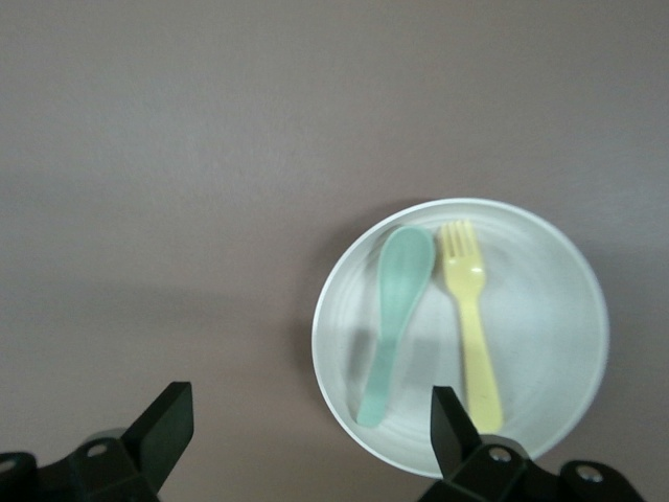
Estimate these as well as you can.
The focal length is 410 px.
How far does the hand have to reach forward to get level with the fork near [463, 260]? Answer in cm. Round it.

Around 12 centimeters

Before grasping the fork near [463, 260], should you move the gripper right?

Yes

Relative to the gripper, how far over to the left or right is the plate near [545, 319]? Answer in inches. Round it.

6 inches to the right

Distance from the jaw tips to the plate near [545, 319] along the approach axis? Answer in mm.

Around 133 millimeters

